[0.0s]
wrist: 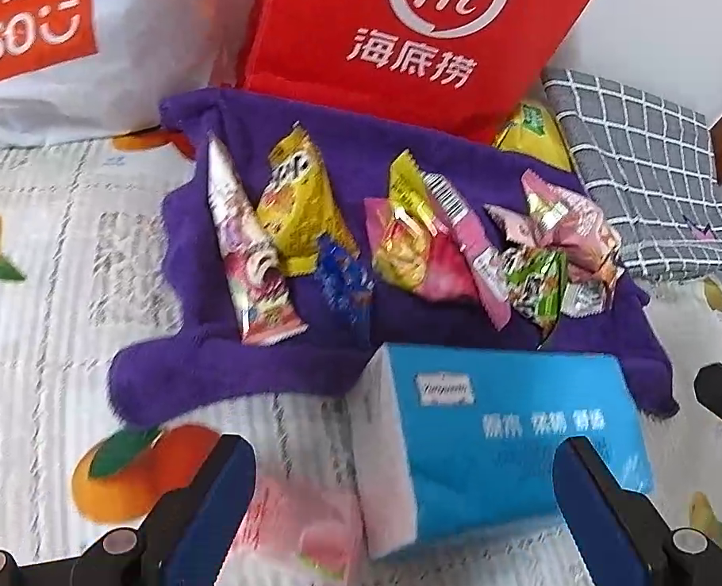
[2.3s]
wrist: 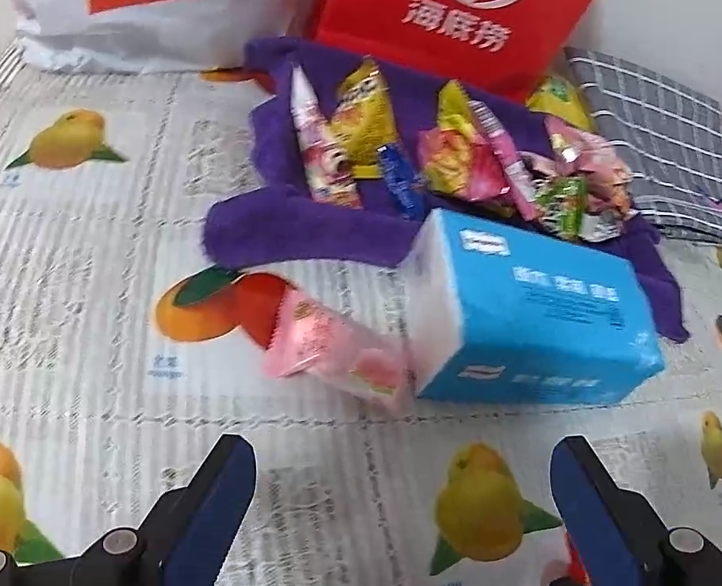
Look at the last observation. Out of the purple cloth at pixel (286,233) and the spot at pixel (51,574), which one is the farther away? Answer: The purple cloth at pixel (286,233).
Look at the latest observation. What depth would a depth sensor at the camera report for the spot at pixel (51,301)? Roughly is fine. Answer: Close to 22 cm.
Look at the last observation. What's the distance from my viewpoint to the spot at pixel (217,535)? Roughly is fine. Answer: That's 9 cm.
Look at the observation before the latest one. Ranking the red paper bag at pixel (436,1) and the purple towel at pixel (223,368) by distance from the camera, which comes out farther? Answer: The red paper bag, by depth.
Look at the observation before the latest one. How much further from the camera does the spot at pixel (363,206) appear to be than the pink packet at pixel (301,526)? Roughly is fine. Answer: Depth difference is 15 cm.
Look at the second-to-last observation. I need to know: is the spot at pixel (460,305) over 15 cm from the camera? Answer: yes
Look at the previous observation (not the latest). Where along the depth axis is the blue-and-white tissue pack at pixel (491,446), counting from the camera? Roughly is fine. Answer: Close to 20 cm.
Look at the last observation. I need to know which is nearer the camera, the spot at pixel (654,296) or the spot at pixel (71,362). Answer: The spot at pixel (71,362) is nearer the lens.
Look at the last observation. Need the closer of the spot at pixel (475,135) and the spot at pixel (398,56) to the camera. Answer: The spot at pixel (475,135) is nearer the lens.
